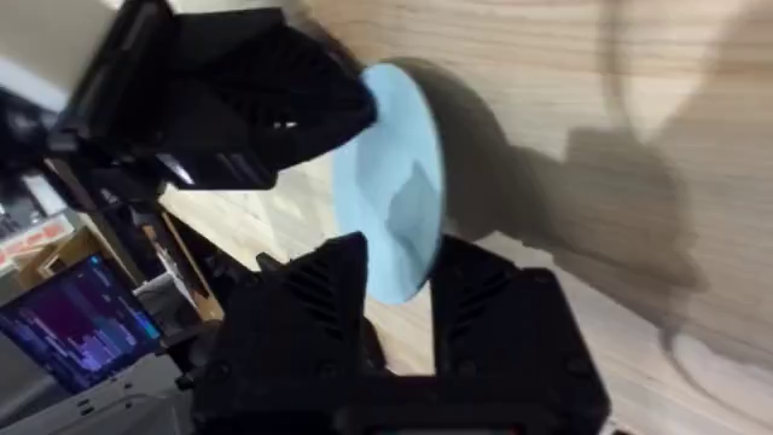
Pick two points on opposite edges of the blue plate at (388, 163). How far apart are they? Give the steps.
Real size: about 11.0 cm
Edges: (388, 64), (388, 302)
Apparent size = 302 - 64 = 238 px
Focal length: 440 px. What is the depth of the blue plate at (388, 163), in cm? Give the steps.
Distance from the camera = focal length * real size / apparent size = 440 * 11.0 / 238 = 20.3 cm
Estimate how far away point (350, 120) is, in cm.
20.9
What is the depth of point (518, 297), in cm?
14.1
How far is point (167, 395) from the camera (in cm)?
35.0
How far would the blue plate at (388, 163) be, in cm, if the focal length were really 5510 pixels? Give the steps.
Distance from the camera = focal length * real size / apparent size = 5510 * 11.0 / 238 = 254.7 cm
